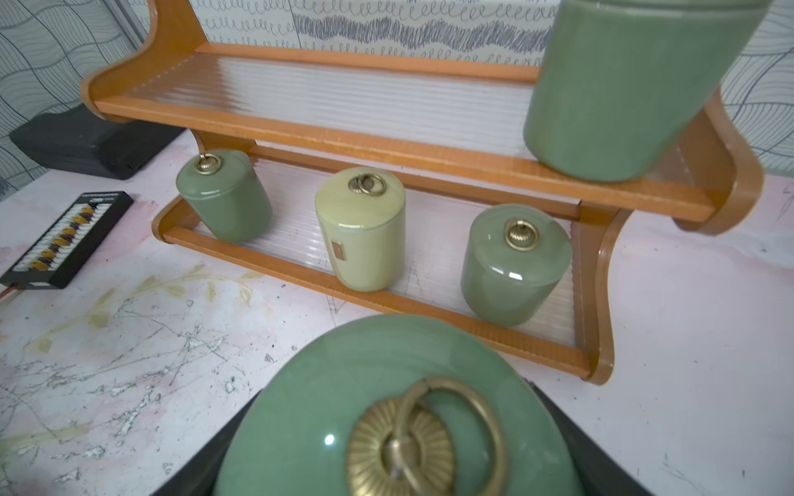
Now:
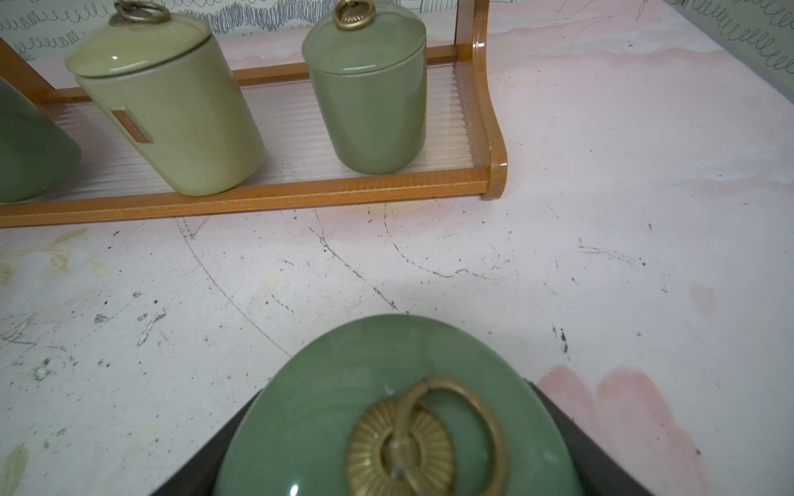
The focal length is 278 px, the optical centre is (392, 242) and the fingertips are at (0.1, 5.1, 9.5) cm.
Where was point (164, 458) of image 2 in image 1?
out of view
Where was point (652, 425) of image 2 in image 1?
out of view
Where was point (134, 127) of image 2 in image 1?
[338, 252]
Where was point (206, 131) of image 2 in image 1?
[378, 260]
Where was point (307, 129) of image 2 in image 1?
[437, 240]
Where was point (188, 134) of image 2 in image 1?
[367, 262]
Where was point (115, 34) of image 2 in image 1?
[348, 197]
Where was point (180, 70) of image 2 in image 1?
[380, 230]
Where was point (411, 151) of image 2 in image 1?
[527, 317]
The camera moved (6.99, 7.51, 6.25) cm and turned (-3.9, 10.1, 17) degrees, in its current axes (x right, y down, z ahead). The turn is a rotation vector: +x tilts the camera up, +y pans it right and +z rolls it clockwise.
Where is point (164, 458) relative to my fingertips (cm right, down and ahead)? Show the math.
Match in image 1: out of view, so can't triangulate
Depth ≈ 14.7 cm
Right of the camera ≈ -12.1 cm
Down from the camera ≈ 10.7 cm
Offset = (right, down, depth) - fingertips = (-12.1, 10.7, 14.7) - (0.1, 5.1, 9.5) = (-12.2, 5.6, 5.2) cm
Between the fingers? no
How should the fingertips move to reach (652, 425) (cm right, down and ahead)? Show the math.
Match in image 1: out of view, so can't triangulate
Depth ≈ 13.5 cm
Right of the camera ≈ 12.6 cm
Down from the camera ≈ 8.3 cm
Offset = (right, down, depth) - fingertips = (12.6, 8.3, 13.5) - (0.1, 5.1, 9.5) = (12.5, 3.2, 4.0) cm
Between the fingers? no
